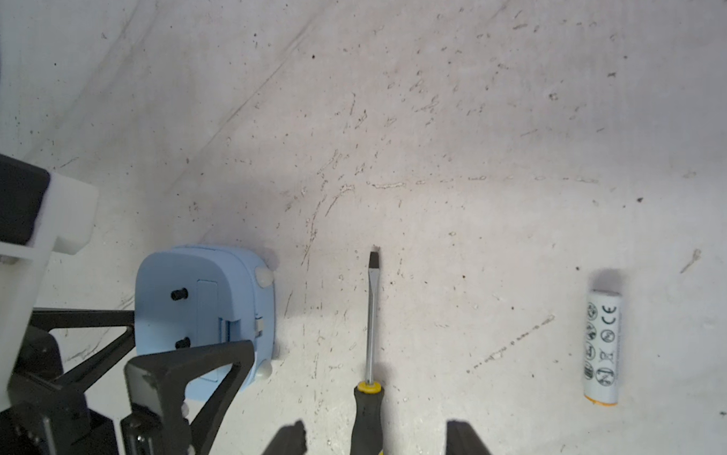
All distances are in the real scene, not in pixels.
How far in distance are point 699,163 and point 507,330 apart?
0.363 feet

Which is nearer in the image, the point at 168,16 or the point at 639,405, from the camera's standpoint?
the point at 639,405

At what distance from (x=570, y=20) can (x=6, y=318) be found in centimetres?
27.6

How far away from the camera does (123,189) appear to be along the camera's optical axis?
1.013 ft

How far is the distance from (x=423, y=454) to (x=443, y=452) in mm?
13

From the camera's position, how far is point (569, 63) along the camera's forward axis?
17.7cm

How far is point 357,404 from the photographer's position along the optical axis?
0.692ft

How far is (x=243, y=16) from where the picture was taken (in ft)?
0.835

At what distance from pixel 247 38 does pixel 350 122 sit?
0.099m

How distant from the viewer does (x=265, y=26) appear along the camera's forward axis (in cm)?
24.7

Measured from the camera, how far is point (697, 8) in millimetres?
157

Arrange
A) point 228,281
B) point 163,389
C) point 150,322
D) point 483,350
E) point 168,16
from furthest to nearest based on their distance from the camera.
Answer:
point 168,16 → point 150,322 → point 228,281 → point 483,350 → point 163,389

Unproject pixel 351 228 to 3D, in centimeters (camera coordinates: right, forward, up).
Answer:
(-0.7, 22.5, -0.1)

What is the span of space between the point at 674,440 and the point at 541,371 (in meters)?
0.060

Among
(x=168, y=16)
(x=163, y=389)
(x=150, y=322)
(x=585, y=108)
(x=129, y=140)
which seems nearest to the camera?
(x=163, y=389)

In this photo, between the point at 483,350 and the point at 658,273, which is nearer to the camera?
the point at 658,273

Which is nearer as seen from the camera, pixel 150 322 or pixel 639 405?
pixel 639 405

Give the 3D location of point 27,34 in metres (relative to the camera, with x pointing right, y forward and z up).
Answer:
(-0.323, 0.358, 0.173)

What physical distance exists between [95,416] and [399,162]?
0.593 feet

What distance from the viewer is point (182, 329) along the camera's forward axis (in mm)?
231

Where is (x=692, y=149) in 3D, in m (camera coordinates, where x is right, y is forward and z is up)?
(0.147, 0.158, 0.032)

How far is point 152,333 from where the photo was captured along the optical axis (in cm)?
24.2

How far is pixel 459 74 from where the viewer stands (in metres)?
0.198
